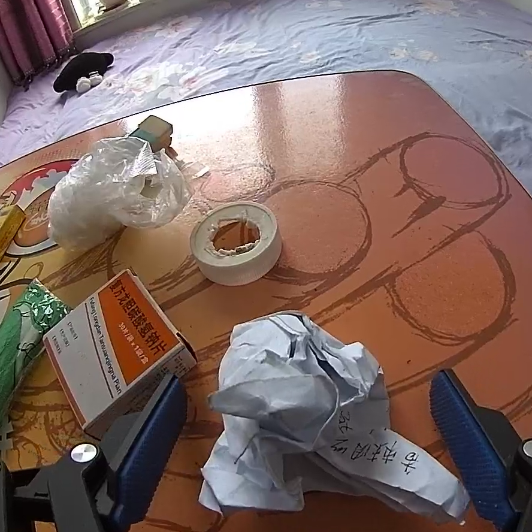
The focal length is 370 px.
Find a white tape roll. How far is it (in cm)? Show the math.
Position in the image: (240, 265)
Edge pixels: (197, 264), (276, 222)
Size in the image = √((276 − 197)² + (264 − 222)²) = 89 px
Actual size ≈ 3.7 cm
Distance from the camera = focal length × actual size / size in the image = 370 × 3.7 / 89 = 15.4 cm
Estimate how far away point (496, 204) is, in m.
0.171
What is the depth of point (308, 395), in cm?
7.1
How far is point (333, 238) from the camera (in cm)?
16.3
